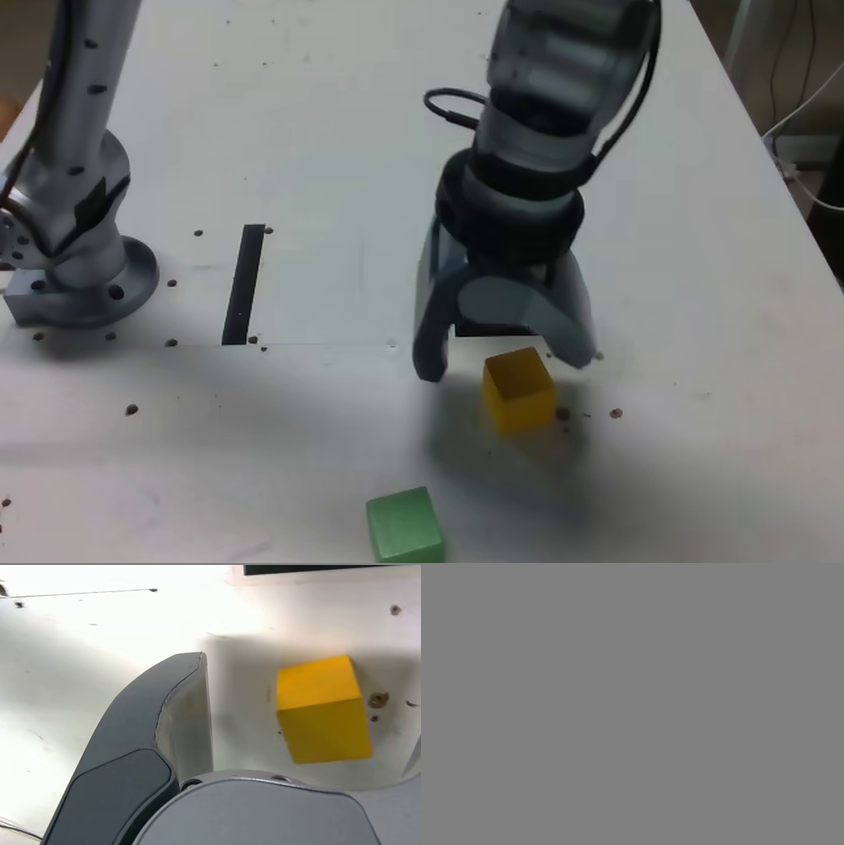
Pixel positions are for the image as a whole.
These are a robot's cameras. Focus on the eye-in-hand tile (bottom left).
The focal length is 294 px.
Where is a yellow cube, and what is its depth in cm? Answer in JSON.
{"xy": [324, 709], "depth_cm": 13.5}
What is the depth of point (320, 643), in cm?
16.1
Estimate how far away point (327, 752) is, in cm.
14.7
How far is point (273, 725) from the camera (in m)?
0.203
